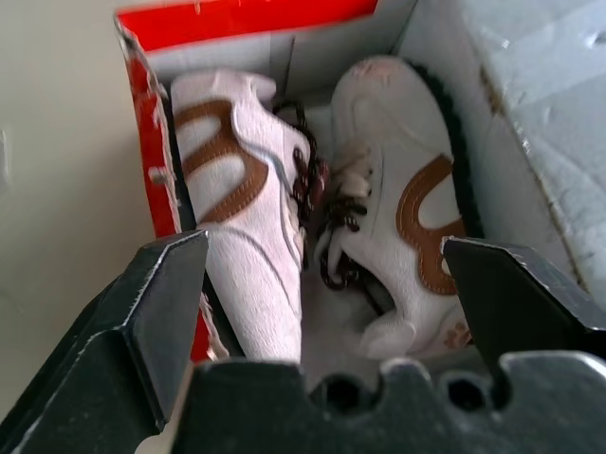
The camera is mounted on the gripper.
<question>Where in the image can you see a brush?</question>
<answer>I can't see the brush here.</answer>
<question>Check if the shoes at pixel (267, 242) is closer to camera than pixel (135, 282). True or false?</question>
<answer>false</answer>
